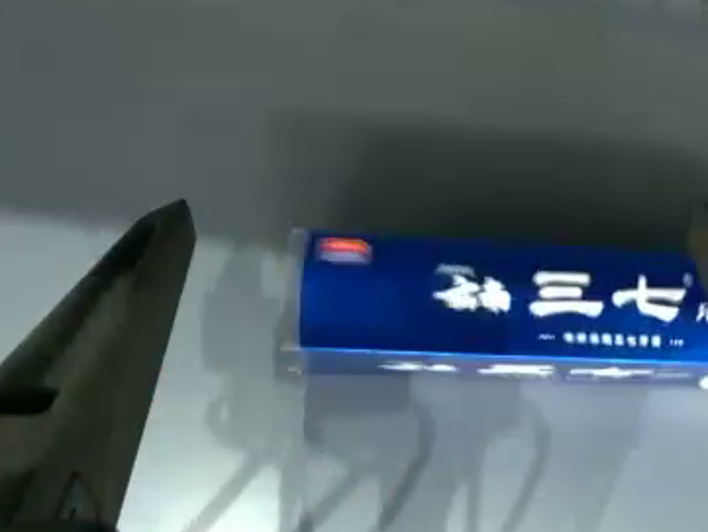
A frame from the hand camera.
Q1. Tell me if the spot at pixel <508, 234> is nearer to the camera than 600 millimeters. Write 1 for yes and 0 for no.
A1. 1

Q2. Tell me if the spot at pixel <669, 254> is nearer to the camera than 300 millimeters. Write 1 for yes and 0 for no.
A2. 1

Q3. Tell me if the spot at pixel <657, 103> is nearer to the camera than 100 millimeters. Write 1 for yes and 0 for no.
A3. 0

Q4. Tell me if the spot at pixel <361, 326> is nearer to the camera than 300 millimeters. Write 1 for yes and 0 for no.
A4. 1

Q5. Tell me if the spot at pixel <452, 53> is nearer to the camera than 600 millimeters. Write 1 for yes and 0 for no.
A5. 1

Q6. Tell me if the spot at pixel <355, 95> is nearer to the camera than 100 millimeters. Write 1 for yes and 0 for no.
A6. 0

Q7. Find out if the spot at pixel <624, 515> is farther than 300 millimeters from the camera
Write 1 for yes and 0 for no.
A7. 0

